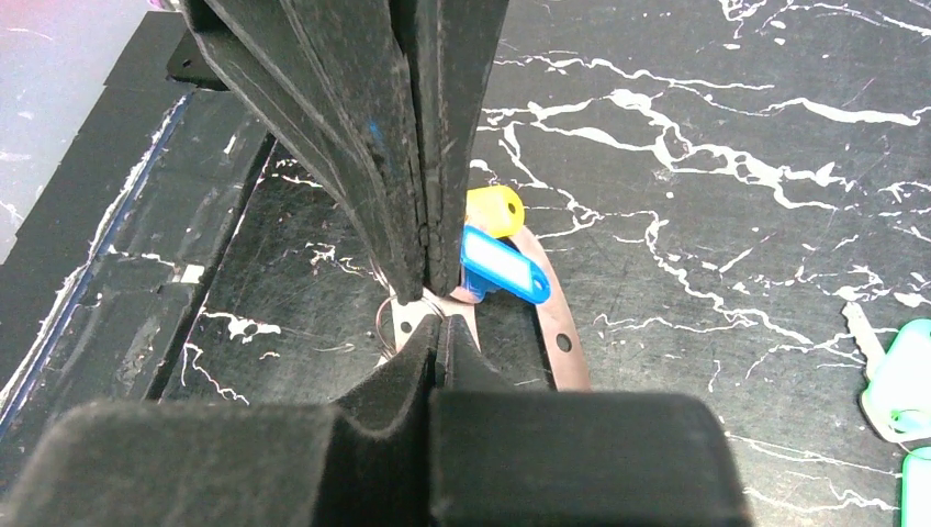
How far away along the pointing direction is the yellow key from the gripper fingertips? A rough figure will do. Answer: 6 cm
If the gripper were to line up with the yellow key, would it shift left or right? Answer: Right
